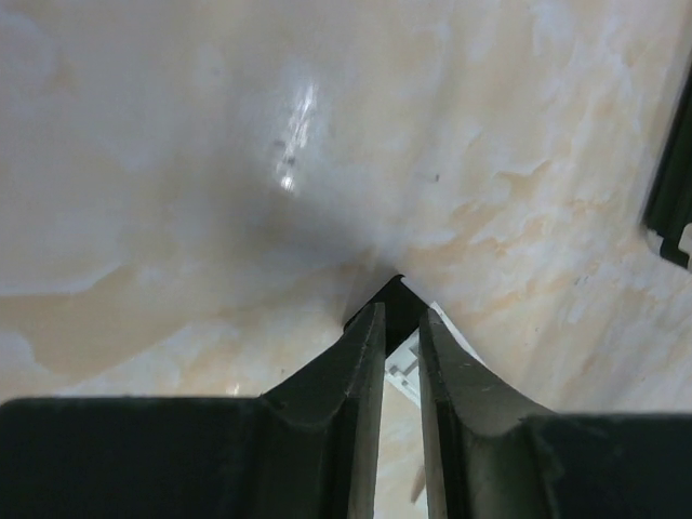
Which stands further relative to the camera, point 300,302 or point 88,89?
point 300,302

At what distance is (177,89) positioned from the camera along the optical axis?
109mm

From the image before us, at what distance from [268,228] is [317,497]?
9.0cm

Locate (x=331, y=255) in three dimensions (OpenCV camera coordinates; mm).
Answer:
(-4, -1, 148)

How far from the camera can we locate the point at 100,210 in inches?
4.48

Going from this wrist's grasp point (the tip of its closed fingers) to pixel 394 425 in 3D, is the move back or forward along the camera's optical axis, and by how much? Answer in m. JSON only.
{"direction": "forward", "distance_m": 0.055}

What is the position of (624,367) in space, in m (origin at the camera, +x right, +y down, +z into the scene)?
(0.191, 0.074, 0.300)

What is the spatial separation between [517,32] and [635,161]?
10.2cm

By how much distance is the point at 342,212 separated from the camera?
0.14m

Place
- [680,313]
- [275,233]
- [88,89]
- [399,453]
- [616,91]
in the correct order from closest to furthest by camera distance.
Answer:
[88,89], [275,233], [616,91], [399,453], [680,313]

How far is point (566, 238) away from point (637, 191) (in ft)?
0.16

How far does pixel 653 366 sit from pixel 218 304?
0.33m

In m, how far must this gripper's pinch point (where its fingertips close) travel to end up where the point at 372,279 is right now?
0.02

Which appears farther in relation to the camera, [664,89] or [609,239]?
[609,239]

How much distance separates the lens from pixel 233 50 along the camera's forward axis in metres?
0.11

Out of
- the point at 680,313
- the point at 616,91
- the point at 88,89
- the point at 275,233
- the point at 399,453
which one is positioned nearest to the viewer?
the point at 88,89

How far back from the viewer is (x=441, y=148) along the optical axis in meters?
0.15

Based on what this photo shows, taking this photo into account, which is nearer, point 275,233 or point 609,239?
point 275,233

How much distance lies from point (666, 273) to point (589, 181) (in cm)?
12.7

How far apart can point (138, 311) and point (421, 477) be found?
17.1 cm

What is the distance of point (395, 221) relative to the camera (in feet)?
0.51

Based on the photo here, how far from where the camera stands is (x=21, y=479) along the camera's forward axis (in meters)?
0.03

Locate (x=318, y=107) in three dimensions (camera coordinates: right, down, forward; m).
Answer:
(-0.007, -0.040, 0.125)

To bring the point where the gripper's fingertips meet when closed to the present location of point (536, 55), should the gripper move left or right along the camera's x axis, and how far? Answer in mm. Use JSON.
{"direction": "right", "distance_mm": 47}

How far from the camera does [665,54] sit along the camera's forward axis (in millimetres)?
179

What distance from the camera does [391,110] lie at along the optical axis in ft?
0.44

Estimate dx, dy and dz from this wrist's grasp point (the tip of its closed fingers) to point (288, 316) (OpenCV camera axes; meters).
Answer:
(-0.035, -0.001, 0.003)
